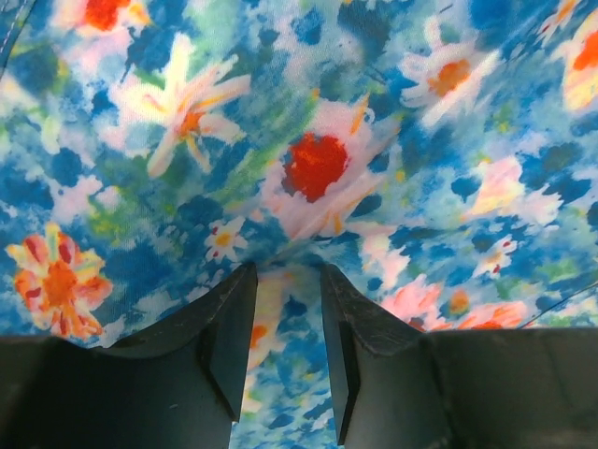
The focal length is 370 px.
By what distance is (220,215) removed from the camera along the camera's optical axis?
0.436ft

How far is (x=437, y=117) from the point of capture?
0.122 meters

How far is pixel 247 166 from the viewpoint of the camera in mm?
126

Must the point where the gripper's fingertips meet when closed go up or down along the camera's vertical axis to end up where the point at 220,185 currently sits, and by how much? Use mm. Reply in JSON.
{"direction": "up", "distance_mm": 32}

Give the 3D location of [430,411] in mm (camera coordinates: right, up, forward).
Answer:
(13, -18, 35)

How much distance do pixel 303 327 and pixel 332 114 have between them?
9.0cm

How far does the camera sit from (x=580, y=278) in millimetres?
154

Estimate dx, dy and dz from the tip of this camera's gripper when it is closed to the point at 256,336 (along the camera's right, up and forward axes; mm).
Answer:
(-14, -30, 8)

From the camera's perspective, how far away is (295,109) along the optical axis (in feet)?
0.387

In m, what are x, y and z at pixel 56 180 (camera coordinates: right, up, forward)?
(-0.084, 0.017, 0.123)

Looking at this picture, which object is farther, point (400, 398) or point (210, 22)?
point (210, 22)

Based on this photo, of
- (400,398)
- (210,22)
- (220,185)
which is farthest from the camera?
(220,185)

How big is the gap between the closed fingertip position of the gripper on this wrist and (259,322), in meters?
0.027

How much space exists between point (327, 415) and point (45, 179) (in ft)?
0.525

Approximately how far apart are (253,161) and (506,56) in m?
0.088

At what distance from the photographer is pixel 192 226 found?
0.439 ft

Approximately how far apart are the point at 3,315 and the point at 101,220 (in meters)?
0.062

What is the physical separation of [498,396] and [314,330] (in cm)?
13.3

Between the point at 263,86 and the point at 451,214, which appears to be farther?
the point at 451,214

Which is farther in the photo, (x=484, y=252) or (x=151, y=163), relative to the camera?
(x=484, y=252)

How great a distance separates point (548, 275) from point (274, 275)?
0.379 ft

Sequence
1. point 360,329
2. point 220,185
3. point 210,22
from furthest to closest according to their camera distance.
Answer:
point 220,185 → point 210,22 → point 360,329

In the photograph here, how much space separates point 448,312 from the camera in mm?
157

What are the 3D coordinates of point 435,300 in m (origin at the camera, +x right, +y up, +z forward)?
(0.057, -0.030, 0.154)

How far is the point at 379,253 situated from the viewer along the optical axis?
14.5 cm

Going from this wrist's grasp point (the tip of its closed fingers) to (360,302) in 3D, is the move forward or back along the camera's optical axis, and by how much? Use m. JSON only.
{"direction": "back", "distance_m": 0.051}

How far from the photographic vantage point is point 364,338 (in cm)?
7.2
